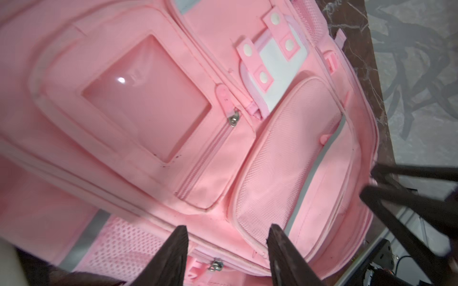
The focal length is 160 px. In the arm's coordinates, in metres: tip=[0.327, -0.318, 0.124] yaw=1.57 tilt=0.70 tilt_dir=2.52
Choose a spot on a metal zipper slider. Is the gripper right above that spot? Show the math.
Metal zipper slider: pixel (215, 265)
Where the gripper would land: (202, 207)
Error right in the picture ≈ 0.017 m
Error up in the picture ≈ -0.055 m
Picture right, in the arm's axes = (cos(yaw), sin(yaw)) = (cos(1.57), sin(1.57)) = (0.001, 1.000)
Picture up, in the arm's axes = (-sin(yaw), cos(yaw)) = (-1.000, 0.001)
Move = error right * picture right + error up * picture up = 0.017 * (0.001, 1.000) + (-0.055) * (-1.000, 0.001) = (0.055, 0.017) m
New position = tip + move = (0.327, -0.318) + (0.055, 0.017) = (0.382, -0.301) m
Distance to move = sqrt(0.055^2 + 0.017^2) = 0.058 m
Lined up (within 0.02 m)? 0.058 >= 0.02, so no
